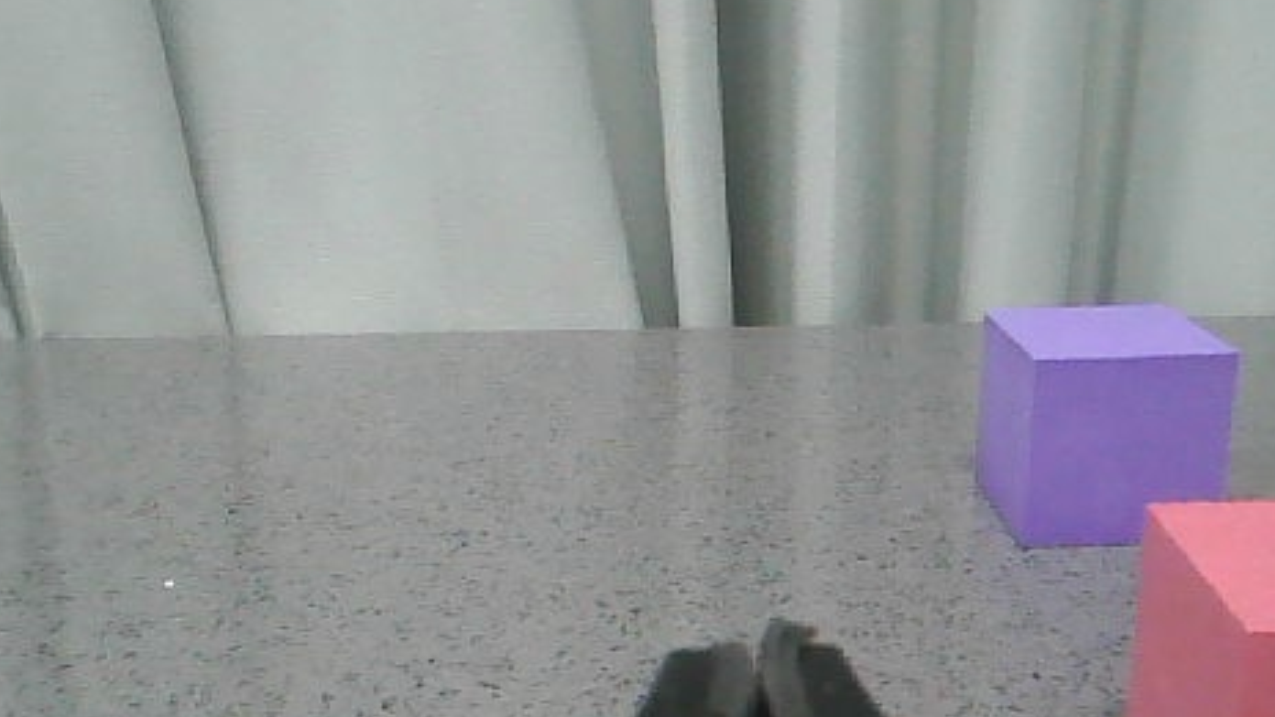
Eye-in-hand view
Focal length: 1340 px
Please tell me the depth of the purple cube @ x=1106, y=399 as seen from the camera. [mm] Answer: Approximately 392 mm
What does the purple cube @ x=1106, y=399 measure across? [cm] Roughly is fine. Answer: Approximately 8 cm
